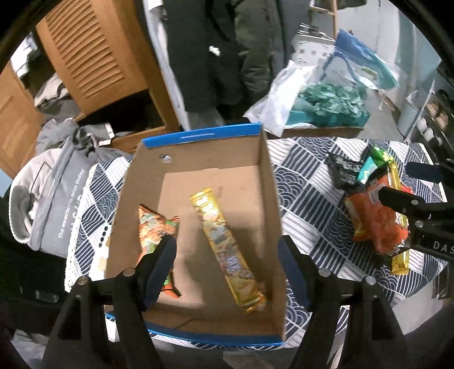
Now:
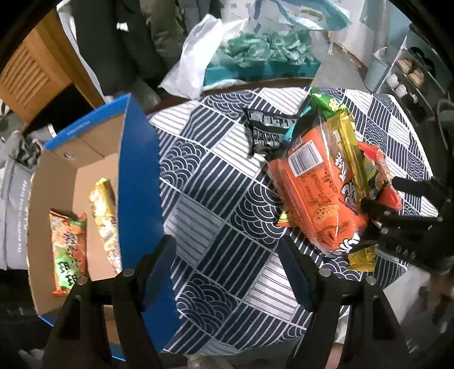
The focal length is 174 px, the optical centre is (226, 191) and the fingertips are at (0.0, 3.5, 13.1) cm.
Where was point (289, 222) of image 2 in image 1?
[361, 237]
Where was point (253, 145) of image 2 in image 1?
[337, 182]
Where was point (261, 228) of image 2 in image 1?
[341, 241]
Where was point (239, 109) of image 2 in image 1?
[323, 152]
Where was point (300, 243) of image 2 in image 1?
[362, 254]
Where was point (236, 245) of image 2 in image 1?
[326, 252]
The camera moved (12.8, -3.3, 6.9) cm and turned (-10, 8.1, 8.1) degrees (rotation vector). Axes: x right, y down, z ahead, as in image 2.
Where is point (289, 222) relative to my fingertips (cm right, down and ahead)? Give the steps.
In image 1: (361, 237)
Lens distortion: too large to triangulate
Depth by eye ≈ 19.9 cm
Right of the camera ≈ 7.7 cm
Down from the camera ≈ 3.8 cm
From the fingertips = (right, down, depth) − fingertips = (7.7, 3.8, 19.9) − (0.0, 3.5, 13.1) = (7.7, 0.3, 6.8) cm
Would closing now pinch that exact spot? no
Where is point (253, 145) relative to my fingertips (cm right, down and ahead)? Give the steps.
In image 1: (337, 182)
Lens distortion: too large to triangulate
Depth by eye ≈ 22.2 cm
Right of the camera ≈ 3.7 cm
Down from the camera ≈ -6.0 cm
From the fingertips = (right, down, depth) − fingertips = (3.7, -6.0, 22.2) − (0.0, 3.5, 13.1) = (3.7, -9.5, 9.1) cm
Would closing now pinch that exact spot? no
